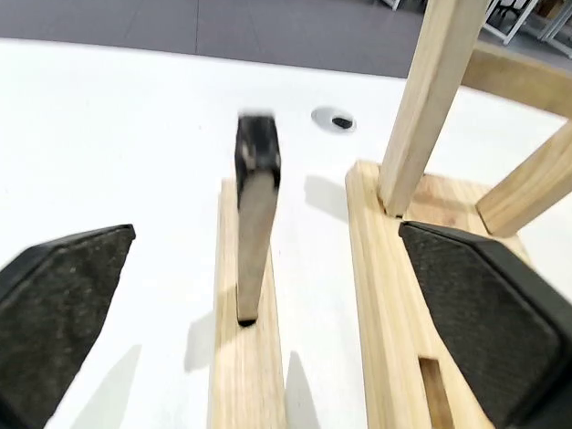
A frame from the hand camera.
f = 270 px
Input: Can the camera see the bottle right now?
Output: No
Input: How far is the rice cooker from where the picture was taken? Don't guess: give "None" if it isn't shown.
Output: None
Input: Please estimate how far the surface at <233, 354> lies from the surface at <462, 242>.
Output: 0.133 m
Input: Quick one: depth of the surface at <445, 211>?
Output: 0.246 m
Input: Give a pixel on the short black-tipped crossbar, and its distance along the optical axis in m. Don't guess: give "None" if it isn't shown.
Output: <256, 222>, 0.080 m
